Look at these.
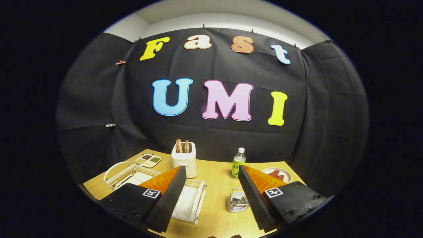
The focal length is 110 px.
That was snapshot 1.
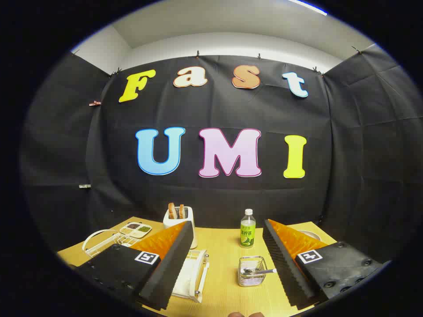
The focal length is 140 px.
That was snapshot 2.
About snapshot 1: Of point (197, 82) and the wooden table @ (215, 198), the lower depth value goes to the wooden table @ (215, 198).
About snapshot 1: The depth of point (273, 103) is 72 centimeters.
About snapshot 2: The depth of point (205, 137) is 78 centimeters.
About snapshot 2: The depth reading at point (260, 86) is 79 centimeters.
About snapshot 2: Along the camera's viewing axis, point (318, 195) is 75 centimeters out.
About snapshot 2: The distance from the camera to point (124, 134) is 82 centimeters.
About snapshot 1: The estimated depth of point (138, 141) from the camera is 78 centimeters.
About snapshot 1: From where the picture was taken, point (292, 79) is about 68 centimeters away.
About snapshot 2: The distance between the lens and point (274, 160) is 77 centimeters.
